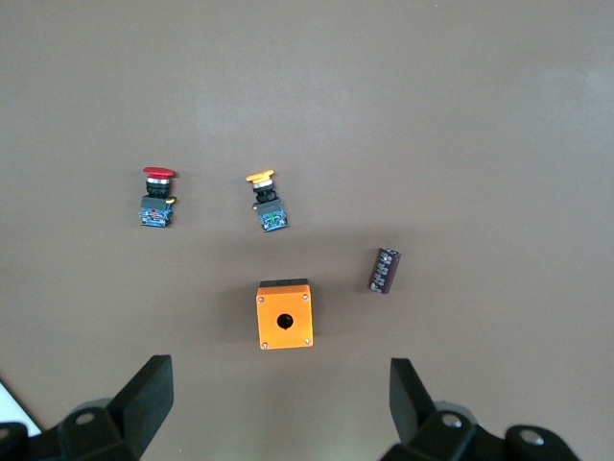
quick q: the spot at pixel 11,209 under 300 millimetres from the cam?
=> no
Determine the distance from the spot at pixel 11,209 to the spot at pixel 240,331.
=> around 364 millimetres
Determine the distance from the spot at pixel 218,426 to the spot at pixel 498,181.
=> around 578 millimetres
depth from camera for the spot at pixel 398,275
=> around 562 millimetres
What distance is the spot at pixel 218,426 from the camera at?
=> around 594 millimetres
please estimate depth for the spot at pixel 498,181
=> around 543 millimetres
